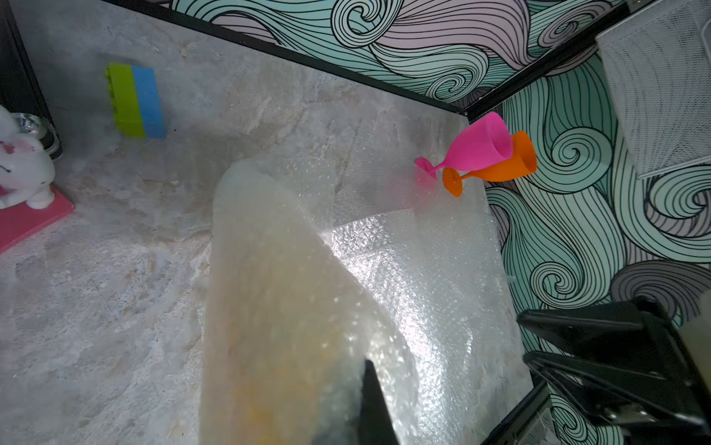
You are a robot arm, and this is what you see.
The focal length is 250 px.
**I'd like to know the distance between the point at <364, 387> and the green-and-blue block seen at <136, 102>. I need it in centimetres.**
About 35.1 cm apart.

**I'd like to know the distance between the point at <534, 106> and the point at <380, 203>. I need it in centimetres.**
About 52.4 cm apart.

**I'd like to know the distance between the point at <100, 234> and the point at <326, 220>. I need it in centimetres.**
About 26.0 cm apart.

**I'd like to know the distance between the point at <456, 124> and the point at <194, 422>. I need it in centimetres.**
About 76.2 cm apart.

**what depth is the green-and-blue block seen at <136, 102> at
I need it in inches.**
10.6 in, roughly.

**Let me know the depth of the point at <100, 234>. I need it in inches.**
It's 10.0 in away.

